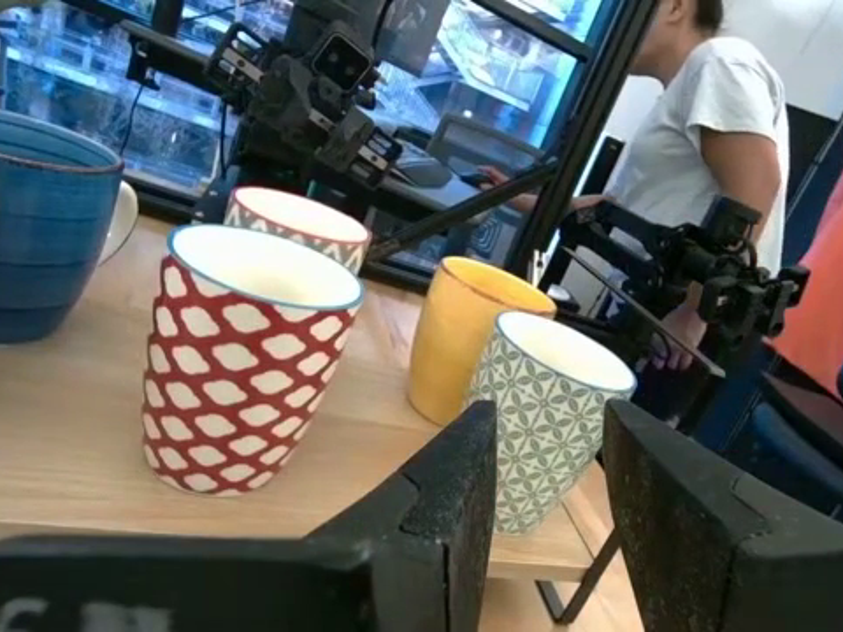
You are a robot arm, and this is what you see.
Question: sideways and vertical correction to aim the gripper at the blue mug located at (65, 204)?
A. 21.9 centimetres left; 1.6 centimetres up B. 21.9 centimetres right; 1.6 centimetres up
Answer: A. 21.9 centimetres left; 1.6 centimetres up

Question: Approach-axis distance from fingertips to the red-patterned mug located at (253, 316), please.
A. 21.2 centimetres B. 10.6 centimetres
Answer: B. 10.6 centimetres

Question: Please check if the fingers are aligned to the red-patterned mug located at (253, 316) within 5 centimetres.
A. No B. Yes
Answer: A. No

